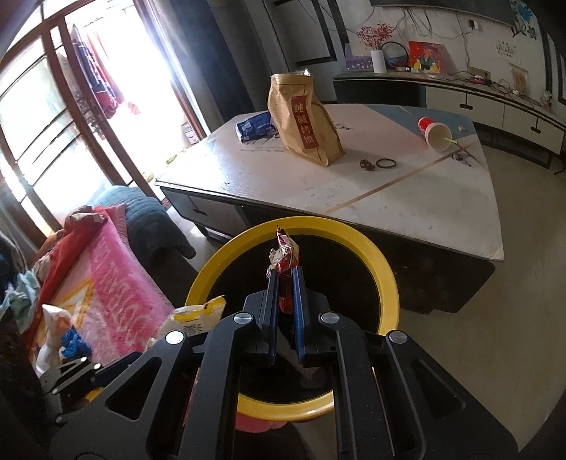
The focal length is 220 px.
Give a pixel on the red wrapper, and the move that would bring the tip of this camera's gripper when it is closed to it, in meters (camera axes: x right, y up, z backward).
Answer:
(283, 253), offset (-0.001, 0.019, -0.006)

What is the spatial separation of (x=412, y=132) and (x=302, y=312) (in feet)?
2.301

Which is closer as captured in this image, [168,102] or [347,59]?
[347,59]

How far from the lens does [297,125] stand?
0.497 m

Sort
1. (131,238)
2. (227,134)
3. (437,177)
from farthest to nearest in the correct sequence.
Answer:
(227,134), (131,238), (437,177)

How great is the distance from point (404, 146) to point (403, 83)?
3.551 ft

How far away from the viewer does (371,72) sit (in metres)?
1.319

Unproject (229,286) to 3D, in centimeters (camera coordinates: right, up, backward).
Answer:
(-8.4, -9.5, -32.5)

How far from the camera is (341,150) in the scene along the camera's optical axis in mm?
558

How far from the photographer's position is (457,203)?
1.110ft

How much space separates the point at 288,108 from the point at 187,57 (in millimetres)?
1408

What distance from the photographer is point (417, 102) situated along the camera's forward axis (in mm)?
1140

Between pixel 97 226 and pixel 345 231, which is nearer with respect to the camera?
pixel 345 231

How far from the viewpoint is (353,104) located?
2.730 feet

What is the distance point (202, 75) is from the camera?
4.372 ft

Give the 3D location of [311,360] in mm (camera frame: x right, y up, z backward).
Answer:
(10, -47, -65)

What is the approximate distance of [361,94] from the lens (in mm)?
1346

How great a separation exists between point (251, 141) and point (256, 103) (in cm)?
130.9
